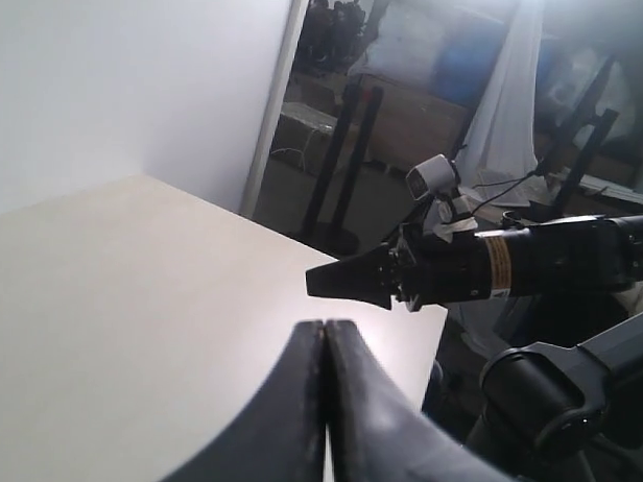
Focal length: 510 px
Question: From this vantage point, how far off is the surface at (x=229, y=109) (m)?
Answer: 1.33 m

Question: From this vantage point, how far off is the surface at (x=496, y=361) (m)?
Answer: 0.54 m

Question: From this vantage point, how far off is the surface at (x=589, y=184) (m)?
Answer: 1.84 m

Question: From this vantage point, how far off is the surface at (x=474, y=113) (m)?
Answer: 2.24 m

Question: From this vantage point, how far off is the surface at (x=530, y=164) (m)?
Answer: 2.15 m

Question: From this vantage point, how far off is the surface at (x=14, y=239) (m)?
Answer: 0.77 m

Question: Give me the depth of the surface at (x=641, y=297). [m]
Answer: 1.24 m

